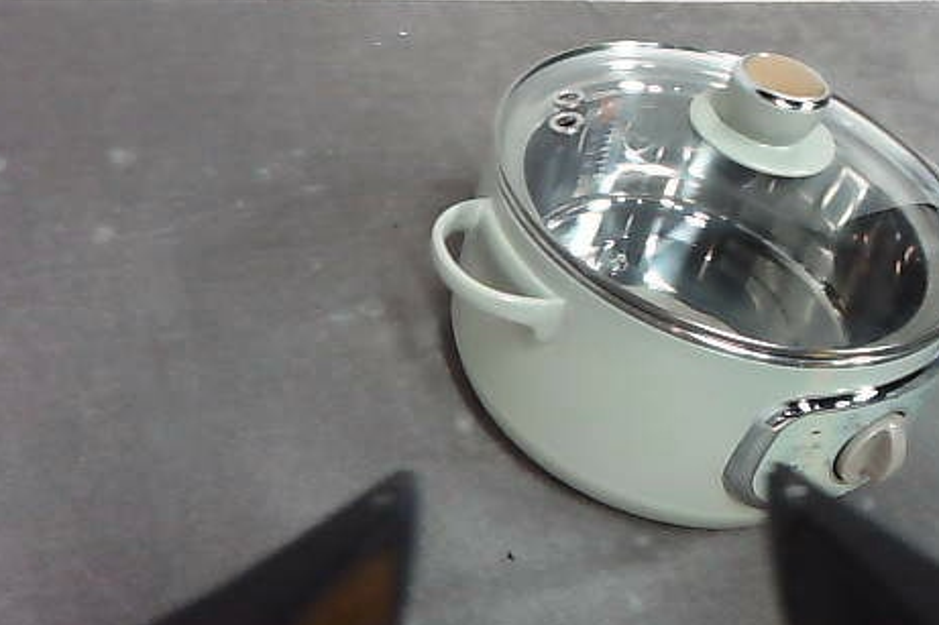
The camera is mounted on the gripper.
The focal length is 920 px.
The real width of the pot at column 709, row 300 is roughly 211mm.
